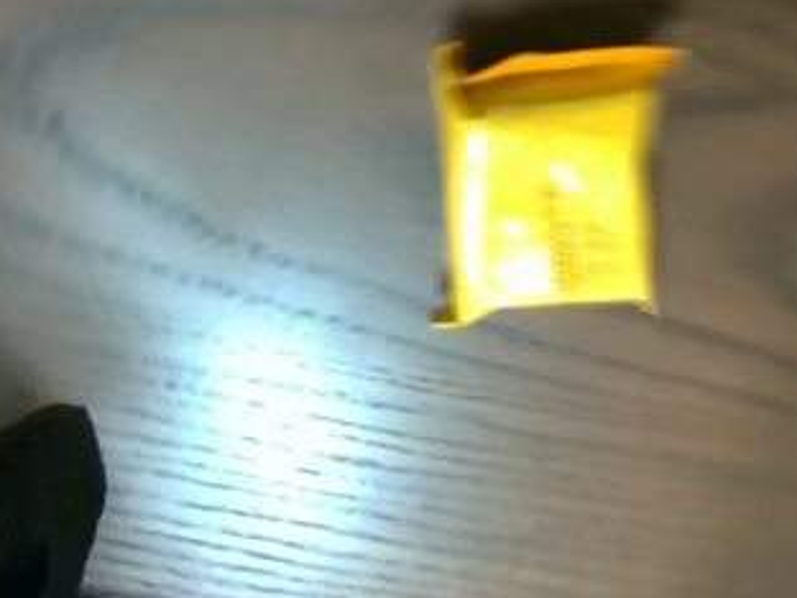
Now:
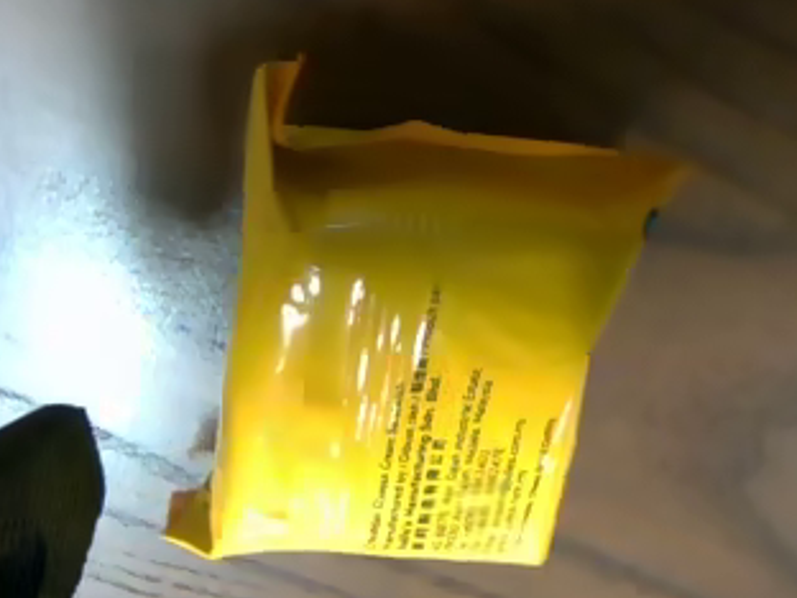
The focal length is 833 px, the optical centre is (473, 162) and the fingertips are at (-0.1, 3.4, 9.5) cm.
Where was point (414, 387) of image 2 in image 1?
[548, 194]
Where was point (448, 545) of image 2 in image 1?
[587, 287]
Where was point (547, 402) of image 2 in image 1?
[619, 192]
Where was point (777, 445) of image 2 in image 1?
out of view
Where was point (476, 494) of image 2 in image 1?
[594, 253]
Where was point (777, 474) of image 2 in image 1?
out of view
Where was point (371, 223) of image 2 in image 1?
[507, 113]
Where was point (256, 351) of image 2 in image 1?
[462, 192]
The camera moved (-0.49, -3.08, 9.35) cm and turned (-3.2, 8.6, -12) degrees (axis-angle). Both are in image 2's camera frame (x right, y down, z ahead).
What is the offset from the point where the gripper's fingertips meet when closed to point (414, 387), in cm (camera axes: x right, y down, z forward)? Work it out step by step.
In image 1: (548, 194)
Lens distortion: small
Without the rotation = (548, 194) rotated by (3.2, -8.6, 12) degrees = (420, 149)
Parallax in y = 149 - 387 = -238 px
Pixels from centre = 149 - 162 = -13 px
Depth = (focal length * move down - pixels from centre * move ahead) / parallax = (833 * (-3.08) - (-13) * 9.35) / (-238) = (-2565.64 - (-121.55)) / (-238) = -2444.09 / (-238) = 10.3 cm
Right of the camera = (x - centre x) * depth / focal length = (414 - 473) * 10.3 / 833 = -0.7 cm
Down from the camera = (y - centre y) * depth / focal length = (387 - 162) * 10.3 / 833 = 2.8 cm
Offset = (right, down, depth) - fingertips = (-0.7, 2.8, 10.3) - (-0.1, 3.4, 9.5) = (-0.6, -0.6, 0.8) cm
Is that point where the fingertips would close? maybe
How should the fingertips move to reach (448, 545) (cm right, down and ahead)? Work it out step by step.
In image 1: (587, 287)
Lens distortion: small
Without the rotation = (587, 287) rotated by (3.2, -8.6, 12) degrees = (439, 247)
Parallax in y = 247 - 545 = -298 px
Pixels from centre = 247 - 162 = 85 px
Depth = (focal length * move down - pixels from centre * move ahead) / parallax = (833 * (-3.08) - 85 * 9.35) / (-298) = (-2565.64 - 794.75) / (-298) = -3360.39 / (-298) = 11.3 cm
Right of the camera = (x - centre x) * depth / focal length = (448 - 473) * 11.3 / 833 = -0.3 cm
Down from the camera = (y - centre y) * depth / focal length = (545 - 162) * 11.3 / 833 = 5.2 cm
Offset = (right, down, depth) - fingertips = (-0.3, 5.2, 11.3) - (-0.1, 3.4, 9.5) = (-0.2, 1.8, 1.8) cm
Is that point where the fingertips would close? no
